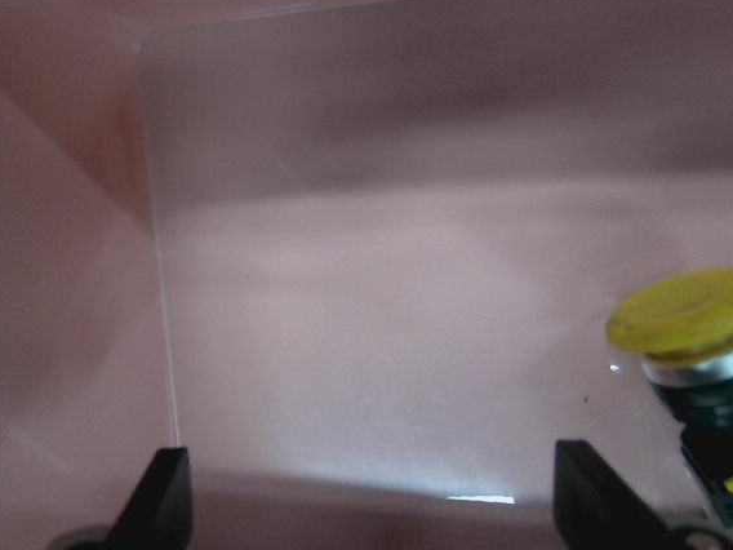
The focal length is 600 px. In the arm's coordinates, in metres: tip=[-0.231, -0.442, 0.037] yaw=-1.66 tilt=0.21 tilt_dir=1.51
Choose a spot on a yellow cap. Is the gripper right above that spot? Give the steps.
Yellow cap: at (678, 323)
Spot straight below the gripper: (385, 406)
Gap right in the picture ≈ 0.073 m
Gap up in the picture ≈ 0.039 m
Picture right, in the arm's axes = (cos(yaw), sin(yaw)) = (cos(-1.66), sin(-1.66)) = (-0.089, -0.996)
Picture up, in the arm's axes = (-sin(yaw), cos(yaw)) = (0.996, -0.089)
Move = gap right * picture right + gap up * picture up = 0.073 * (-0.089, -0.996) + 0.039 * (0.996, -0.089) = (0.032, -0.076) m
Goal = tip + move = (-0.231, -0.442) + (0.032, -0.076) = (-0.199, -0.518) m
Distance to move = sqrt(0.032^2 + (-0.076)^2) = 0.082 m
Lined up (within 0.02 m)? 0.082 >= 0.02, so no
